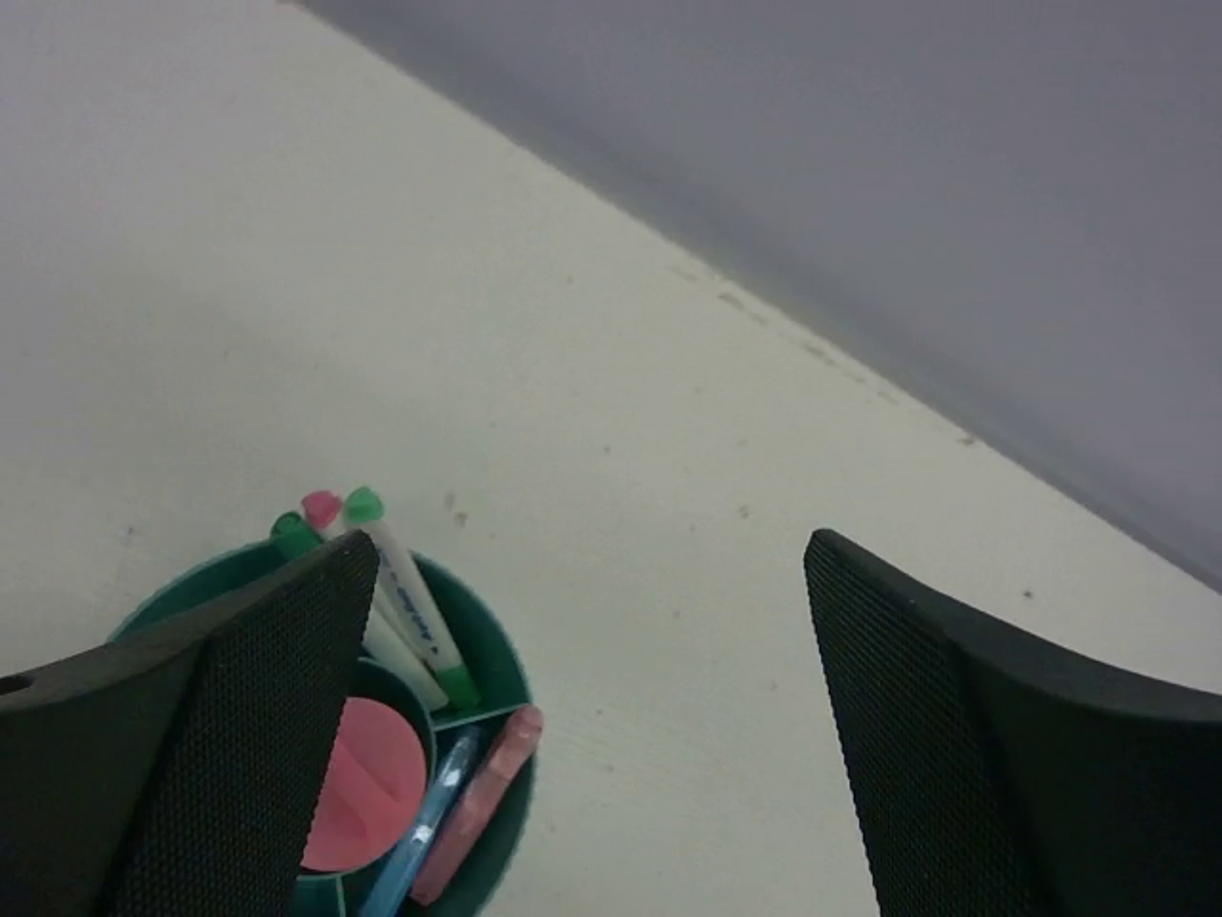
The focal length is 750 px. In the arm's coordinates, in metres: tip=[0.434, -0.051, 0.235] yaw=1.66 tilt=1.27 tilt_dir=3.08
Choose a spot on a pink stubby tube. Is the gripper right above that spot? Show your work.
Pink stubby tube: at (367, 780)
Spot straight below the gripper: (425, 669)
Offset right in the picture ≈ -0.025 m
Offset up in the picture ≈ -0.036 m
Picture right, in the arm's axes = (cos(yaw), sin(yaw)) = (cos(1.66), sin(1.66)) = (-0.089, 0.996)
Picture up, in the arm's axes = (-sin(yaw), cos(yaw)) = (-0.996, -0.089)
Move = offset right × picture right + offset up × picture up = -0.025 × (-0.089, 0.996) + (-0.036) × (-0.996, -0.089) = (0.038, -0.022) m
Goal = tip + move = (0.434, -0.051) + (0.038, -0.022) = (0.472, -0.073) m
Distance to move = √(0.038² + (-0.022)²) = 0.044 m
Lined up (within 0.02 m)? 0.044 ≥ 0.02, so no
